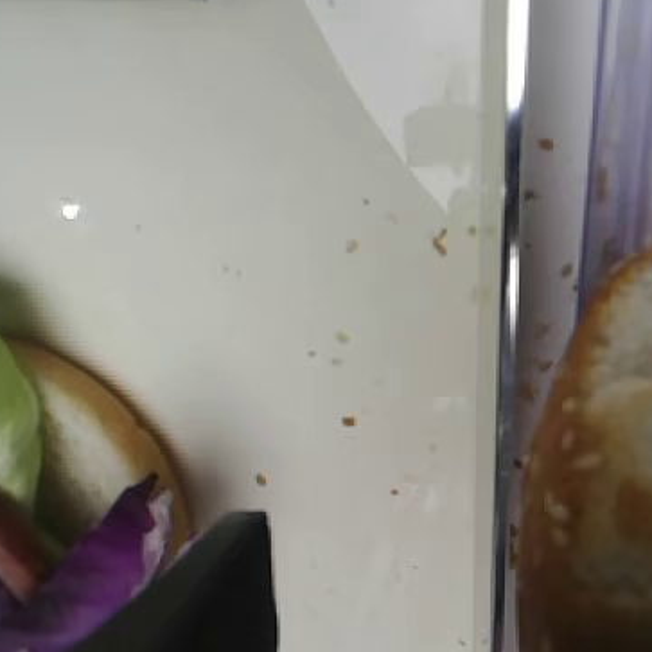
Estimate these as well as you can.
> The gripper needs to line up with the long cream-white metal-rimmed tray at (234, 211); what side-to-side move does that take (cm)?
left 4.5
> Camera distance of the long cream-white metal-rimmed tray at (234, 211) (cm)? Leave out the unit.
18.5
